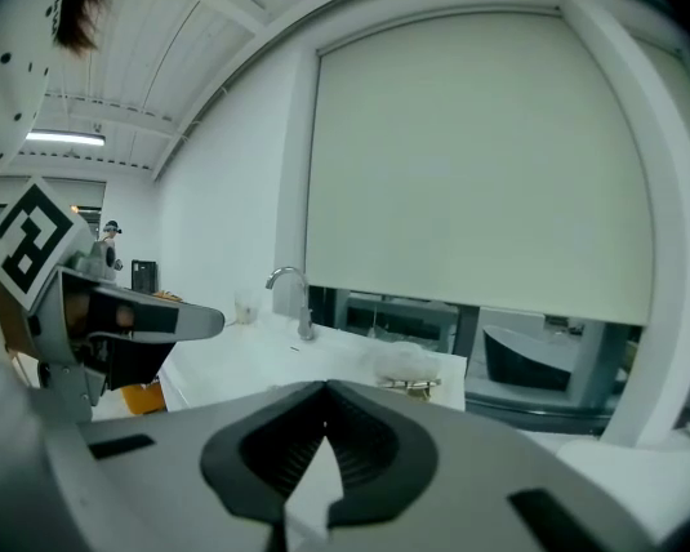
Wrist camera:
Q1. i need the depth for the point at 406,347
[a] 465 mm
[b] 769 mm
[c] 281 mm
[d] 1273 mm
A1. [a]

Q2. So how far away from us is the point at 259,298 in this picture?
[a] 1630 mm
[b] 904 mm
A2. [b]

Q3. Not the pixel distance, the real one: how far is the point at 351,174 from the point at 406,347?
[a] 762 mm
[b] 481 mm
A3. [a]

Q4. Estimate the distance between the camera and the point at 351,354.
[a] 307 mm
[b] 161 mm
[c] 585 mm
A4. [c]

